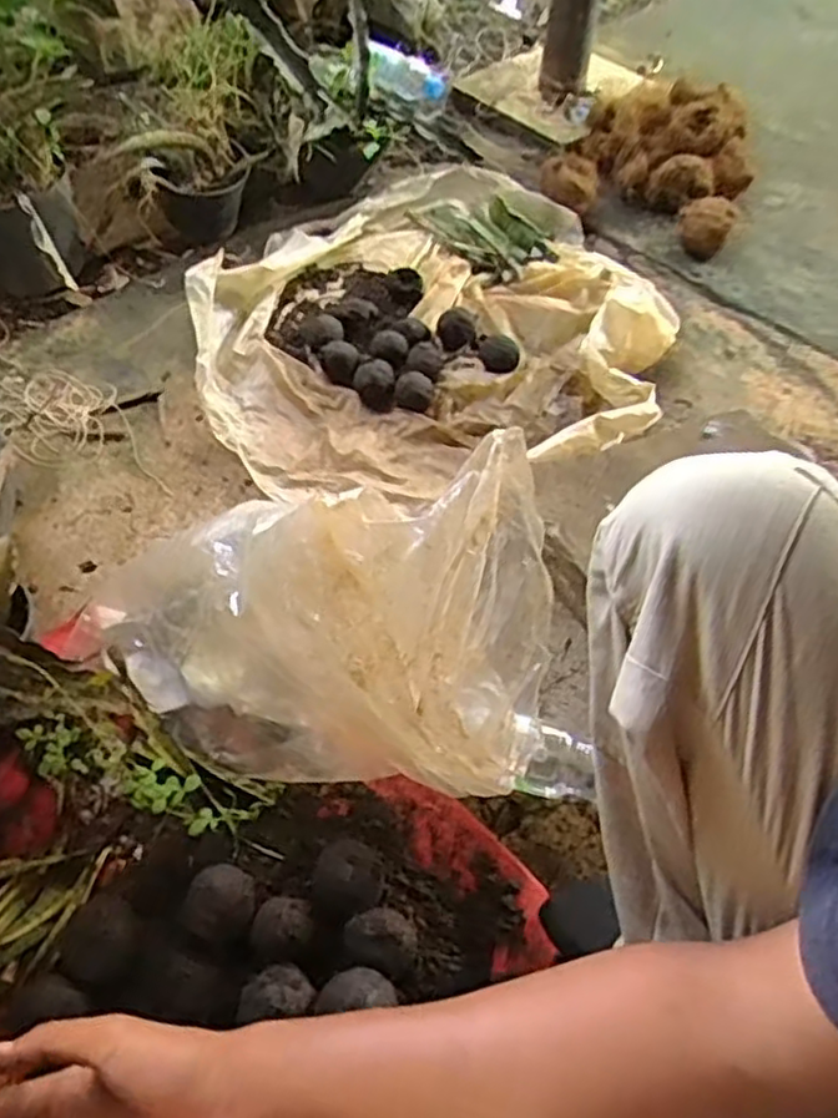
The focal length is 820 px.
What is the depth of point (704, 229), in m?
1.20
